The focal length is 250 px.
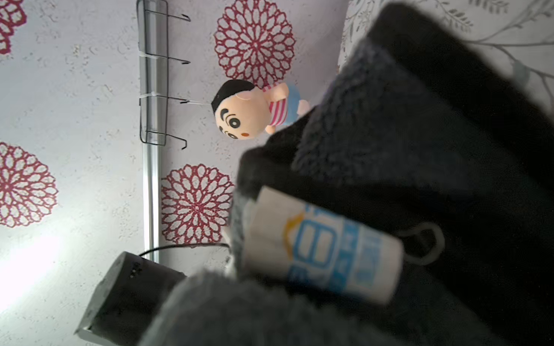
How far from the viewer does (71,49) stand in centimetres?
46.1

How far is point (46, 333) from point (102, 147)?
48.0cm

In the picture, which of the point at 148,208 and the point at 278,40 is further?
the point at 148,208

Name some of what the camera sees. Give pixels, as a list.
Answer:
- cloth (433, 170)

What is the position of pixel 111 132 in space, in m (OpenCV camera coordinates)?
(-0.339, -0.078, 0.524)

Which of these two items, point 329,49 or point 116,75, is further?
point 329,49

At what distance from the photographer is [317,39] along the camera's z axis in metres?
0.537

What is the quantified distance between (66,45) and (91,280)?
19.33 inches

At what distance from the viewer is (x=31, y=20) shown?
17.16 inches

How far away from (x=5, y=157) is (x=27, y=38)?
21.9 cm

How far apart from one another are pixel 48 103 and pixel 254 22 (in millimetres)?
422

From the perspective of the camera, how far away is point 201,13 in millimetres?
480

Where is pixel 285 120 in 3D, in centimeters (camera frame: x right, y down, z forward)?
(1.7, -10.0, 50.7)

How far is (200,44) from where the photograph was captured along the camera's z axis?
0.499m

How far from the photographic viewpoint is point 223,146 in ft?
1.908

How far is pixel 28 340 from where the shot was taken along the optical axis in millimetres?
656

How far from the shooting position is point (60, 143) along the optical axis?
0.514 meters

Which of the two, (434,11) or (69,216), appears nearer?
(434,11)
